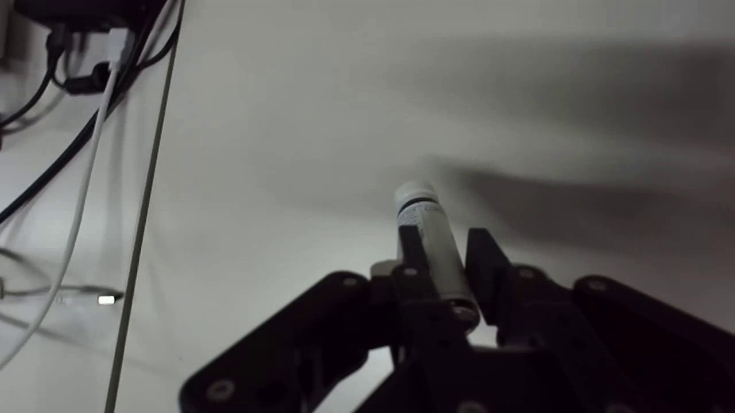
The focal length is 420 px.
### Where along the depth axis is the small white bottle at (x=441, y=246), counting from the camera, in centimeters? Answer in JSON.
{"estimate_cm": 16.6}

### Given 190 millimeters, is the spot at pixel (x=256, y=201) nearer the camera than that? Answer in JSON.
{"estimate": false}

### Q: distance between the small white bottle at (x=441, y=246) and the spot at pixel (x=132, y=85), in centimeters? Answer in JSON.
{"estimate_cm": 34.3}

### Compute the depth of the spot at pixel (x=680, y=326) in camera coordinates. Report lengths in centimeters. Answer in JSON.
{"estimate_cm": 10.3}

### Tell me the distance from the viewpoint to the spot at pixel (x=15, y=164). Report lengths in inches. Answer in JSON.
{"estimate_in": 16.2}

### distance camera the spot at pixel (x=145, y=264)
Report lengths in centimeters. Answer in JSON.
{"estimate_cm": 36.5}

